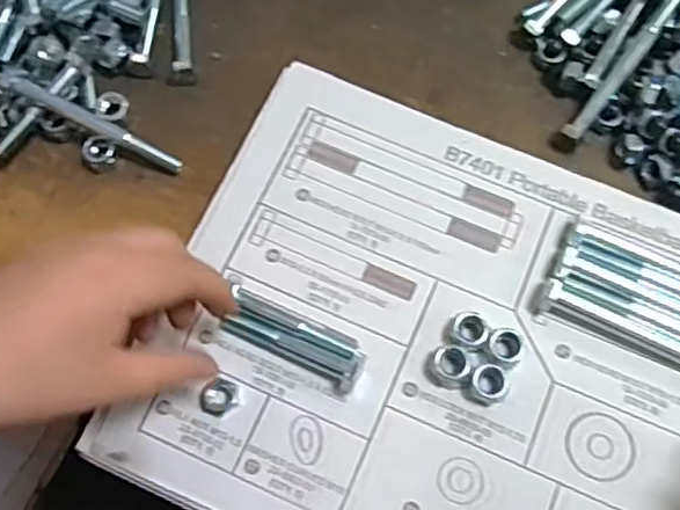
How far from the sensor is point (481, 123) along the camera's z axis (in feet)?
1.38

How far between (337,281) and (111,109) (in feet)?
0.56

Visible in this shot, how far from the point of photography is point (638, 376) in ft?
1.14

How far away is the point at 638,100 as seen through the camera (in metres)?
0.40

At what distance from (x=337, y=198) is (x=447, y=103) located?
0.10m

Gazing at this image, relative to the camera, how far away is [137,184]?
41.0cm

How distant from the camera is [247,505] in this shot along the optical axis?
1.071ft

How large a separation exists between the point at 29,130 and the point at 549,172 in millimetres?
293

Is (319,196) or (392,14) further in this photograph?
(392,14)

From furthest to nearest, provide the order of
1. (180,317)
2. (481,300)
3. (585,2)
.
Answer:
1. (585,2)
2. (481,300)
3. (180,317)

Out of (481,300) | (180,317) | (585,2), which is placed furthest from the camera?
(585,2)

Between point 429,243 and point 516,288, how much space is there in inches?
1.93

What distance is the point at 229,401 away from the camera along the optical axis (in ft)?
1.11

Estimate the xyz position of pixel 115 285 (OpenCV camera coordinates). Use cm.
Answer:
(-8.4, 1.2, 27.0)

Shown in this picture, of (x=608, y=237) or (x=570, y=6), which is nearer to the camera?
(x=608, y=237)

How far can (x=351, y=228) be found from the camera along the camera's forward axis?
0.37 m

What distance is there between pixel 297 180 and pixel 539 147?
14.3cm

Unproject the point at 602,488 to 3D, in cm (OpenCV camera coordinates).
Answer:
(12.0, 10.7, 32.7)

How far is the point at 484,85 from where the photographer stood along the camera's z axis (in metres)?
0.43

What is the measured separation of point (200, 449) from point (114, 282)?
0.10 metres

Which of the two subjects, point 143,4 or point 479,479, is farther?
point 143,4

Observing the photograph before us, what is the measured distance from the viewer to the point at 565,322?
0.35m

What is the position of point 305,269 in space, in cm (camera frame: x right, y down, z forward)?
(-1.8, 0.7, 36.5)
